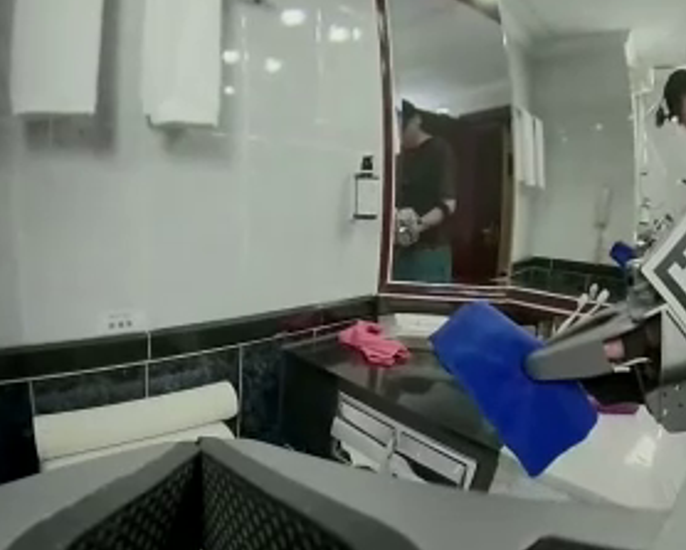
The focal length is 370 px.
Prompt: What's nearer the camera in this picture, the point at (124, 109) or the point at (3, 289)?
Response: The point at (3, 289).

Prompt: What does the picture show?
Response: A gripper holds a blue cloth over a dark bathroom counter with a pink cloth on it, near a large mirror reflecting a person in dark clothes.

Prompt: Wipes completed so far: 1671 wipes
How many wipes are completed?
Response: 1671 wipes

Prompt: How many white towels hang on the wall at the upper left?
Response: Two towels

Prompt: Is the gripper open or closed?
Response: The gripper is closed on a blue cloth.

